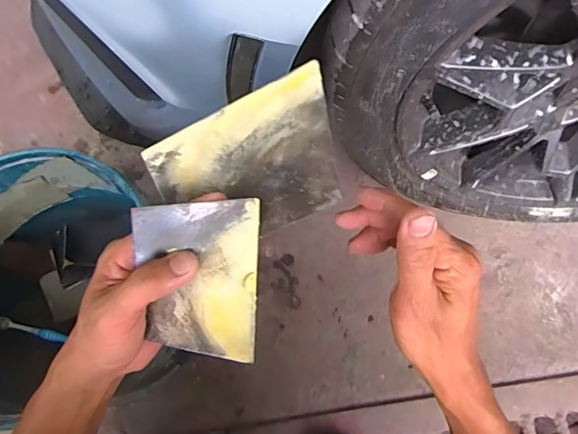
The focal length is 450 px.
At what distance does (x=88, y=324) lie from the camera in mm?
302

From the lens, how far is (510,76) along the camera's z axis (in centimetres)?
47.5

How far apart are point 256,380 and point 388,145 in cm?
44.9

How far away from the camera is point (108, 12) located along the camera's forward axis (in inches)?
15.87

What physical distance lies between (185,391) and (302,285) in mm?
265

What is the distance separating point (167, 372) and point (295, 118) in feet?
1.736

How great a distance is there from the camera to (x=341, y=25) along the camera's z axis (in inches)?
16.74

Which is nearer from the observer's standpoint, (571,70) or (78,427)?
(78,427)

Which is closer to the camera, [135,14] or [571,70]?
[135,14]

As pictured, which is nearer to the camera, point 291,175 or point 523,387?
point 291,175

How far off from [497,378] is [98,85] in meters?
0.773

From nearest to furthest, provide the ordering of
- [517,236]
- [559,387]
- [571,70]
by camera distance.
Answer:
[571,70] → [559,387] → [517,236]

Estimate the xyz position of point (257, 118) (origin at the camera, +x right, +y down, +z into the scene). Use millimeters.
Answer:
(-22, -70, 317)

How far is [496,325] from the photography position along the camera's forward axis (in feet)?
2.392

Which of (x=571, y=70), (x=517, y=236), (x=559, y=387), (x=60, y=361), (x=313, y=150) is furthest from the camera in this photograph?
(x=517, y=236)

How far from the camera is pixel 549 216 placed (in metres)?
0.721

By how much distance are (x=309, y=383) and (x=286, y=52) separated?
1.777 feet

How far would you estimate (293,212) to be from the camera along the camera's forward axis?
298 millimetres

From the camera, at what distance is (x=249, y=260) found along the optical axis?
0.307 meters

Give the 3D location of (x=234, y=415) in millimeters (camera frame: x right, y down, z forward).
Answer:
(-90, 324, 735)

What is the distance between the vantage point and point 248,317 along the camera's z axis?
32.0 cm

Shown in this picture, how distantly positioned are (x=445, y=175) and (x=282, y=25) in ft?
1.233

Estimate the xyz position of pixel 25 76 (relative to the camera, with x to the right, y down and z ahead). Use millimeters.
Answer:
(-595, -318, 1019)
